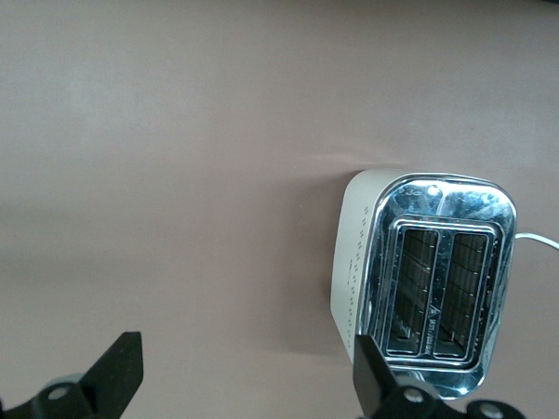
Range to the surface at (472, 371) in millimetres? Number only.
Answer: 389
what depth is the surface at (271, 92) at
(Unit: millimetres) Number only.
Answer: 518
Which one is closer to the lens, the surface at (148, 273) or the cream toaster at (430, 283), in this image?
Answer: cream toaster at (430, 283)
